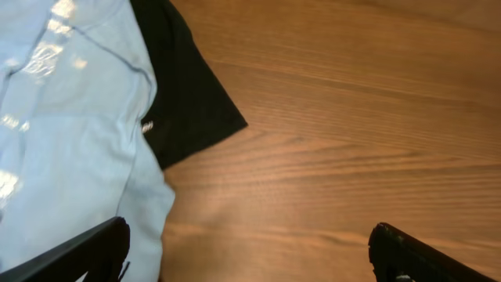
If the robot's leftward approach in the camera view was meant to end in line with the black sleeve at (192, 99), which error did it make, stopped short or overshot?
Stopped short.
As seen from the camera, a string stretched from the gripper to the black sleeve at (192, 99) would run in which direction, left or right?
Left.
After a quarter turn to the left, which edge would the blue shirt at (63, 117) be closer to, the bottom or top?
Bottom.
